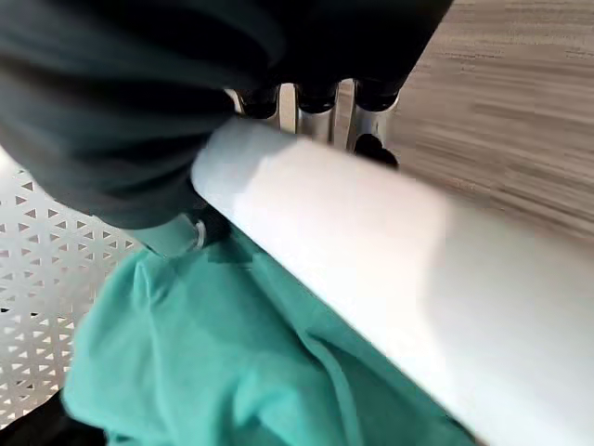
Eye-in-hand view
[request] is the surface at [491, 266] nearer to camera compared to the surface at [428, 153]
[reply] Yep
[request] How far is the surface at [519, 92] beyond the surface at [149, 194] as seen from the camera? (in metres)
[reply] 0.448 meters
[request] Say the depth of the surface at [462, 78]. (in metres)
[reply] 0.592 meters
[request] distance from camera to the surface at [549, 35]? (in metres)
[reply] 0.529 meters
